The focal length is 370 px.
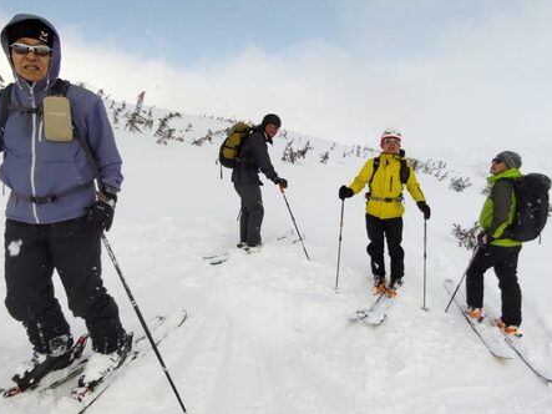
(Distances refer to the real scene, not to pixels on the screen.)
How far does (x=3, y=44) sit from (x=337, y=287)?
422cm

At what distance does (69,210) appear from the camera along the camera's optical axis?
105 inches

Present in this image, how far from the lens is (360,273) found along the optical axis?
5.54 metres

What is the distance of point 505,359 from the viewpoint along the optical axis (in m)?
3.57

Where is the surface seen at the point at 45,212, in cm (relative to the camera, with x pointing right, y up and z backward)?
(-156, -4, -260)

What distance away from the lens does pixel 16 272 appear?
272 centimetres

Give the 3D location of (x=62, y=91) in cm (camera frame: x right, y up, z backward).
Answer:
(-146, 80, -261)

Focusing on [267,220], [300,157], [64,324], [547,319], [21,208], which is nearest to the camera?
[21,208]

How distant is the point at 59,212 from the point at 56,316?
93 centimetres

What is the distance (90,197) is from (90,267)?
52 cm

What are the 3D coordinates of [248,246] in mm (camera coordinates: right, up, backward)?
(-427, -637, -6039)

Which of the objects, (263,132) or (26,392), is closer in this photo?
(26,392)

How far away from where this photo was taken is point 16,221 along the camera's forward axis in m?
2.68

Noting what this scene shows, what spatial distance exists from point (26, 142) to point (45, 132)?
155 millimetres

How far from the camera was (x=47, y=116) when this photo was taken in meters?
2.46

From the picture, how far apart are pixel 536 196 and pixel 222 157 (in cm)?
424

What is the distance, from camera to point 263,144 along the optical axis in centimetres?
565

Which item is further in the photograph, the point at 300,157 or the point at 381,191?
the point at 300,157

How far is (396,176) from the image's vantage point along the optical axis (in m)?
4.82

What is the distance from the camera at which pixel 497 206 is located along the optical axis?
3906mm

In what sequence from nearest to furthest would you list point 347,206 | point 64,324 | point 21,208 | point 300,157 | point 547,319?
point 21,208 < point 64,324 < point 547,319 < point 347,206 < point 300,157

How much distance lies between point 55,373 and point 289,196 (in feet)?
23.0

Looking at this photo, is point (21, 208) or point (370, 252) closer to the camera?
point (21, 208)
